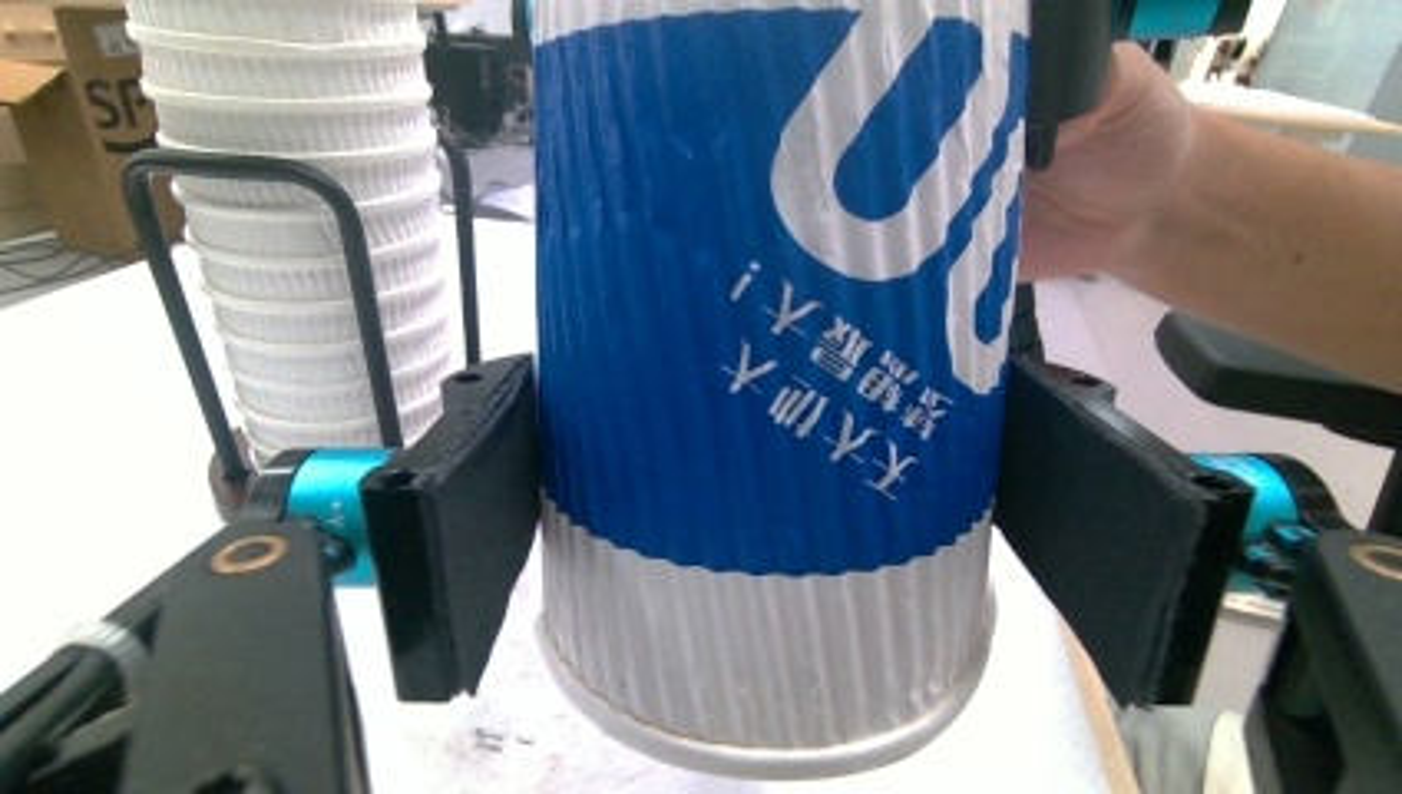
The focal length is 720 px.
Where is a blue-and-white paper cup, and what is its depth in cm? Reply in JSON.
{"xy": [782, 137], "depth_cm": 6.6}
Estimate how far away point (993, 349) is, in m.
0.080
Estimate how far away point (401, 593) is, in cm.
7.0
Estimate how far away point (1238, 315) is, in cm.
24.8
